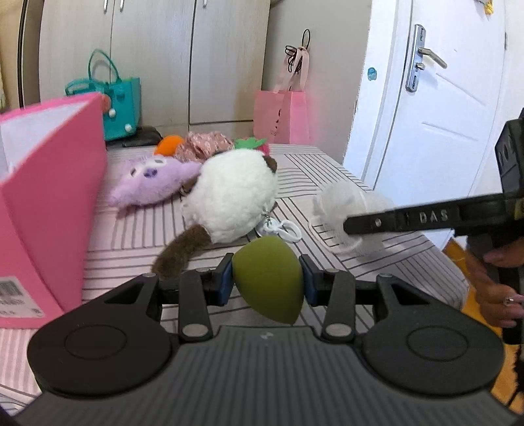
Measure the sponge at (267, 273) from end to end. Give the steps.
Real size ≈ 5.1 cm
Opposite edges: (248, 243), (296, 320)
Size in the image = sqrt((296 - 248)^2 + (320 - 243)^2) = 91 px
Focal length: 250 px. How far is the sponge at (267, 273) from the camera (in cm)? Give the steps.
Distance = focal length * real size / size in the image = 250 * 5.1 / 91 = 14.0 cm
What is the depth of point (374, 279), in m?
0.192
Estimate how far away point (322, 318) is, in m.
0.157
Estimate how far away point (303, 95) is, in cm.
71.9
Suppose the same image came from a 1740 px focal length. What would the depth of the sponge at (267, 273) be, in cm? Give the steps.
Distance = focal length * real size / size in the image = 1740 * 5.1 / 91 = 97.5 cm
